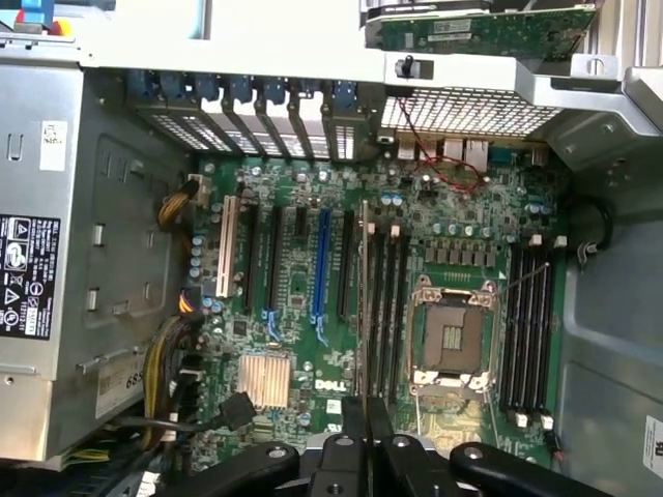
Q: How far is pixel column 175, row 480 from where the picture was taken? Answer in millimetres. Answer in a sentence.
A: Pixel column 175, row 480 appears at a camera distance of 348 millimetres.
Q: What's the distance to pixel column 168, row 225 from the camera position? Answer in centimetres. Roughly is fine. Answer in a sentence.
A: In this image, the depth of pixel column 168, row 225 is roughly 30 centimetres.
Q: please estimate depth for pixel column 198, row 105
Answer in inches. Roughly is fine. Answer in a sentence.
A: Relative to the camera, pixel column 198, row 105 sits at a depth of 10 inches.
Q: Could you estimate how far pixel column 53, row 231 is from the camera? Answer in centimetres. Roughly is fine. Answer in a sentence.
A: From the lens, pixel column 53, row 231 is about 21 centimetres away.
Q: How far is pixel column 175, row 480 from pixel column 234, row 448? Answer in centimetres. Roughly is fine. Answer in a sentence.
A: Pixel column 175, row 480 and pixel column 234, row 448 are 6 centimetres apart.
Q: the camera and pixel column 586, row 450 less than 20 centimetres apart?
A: no
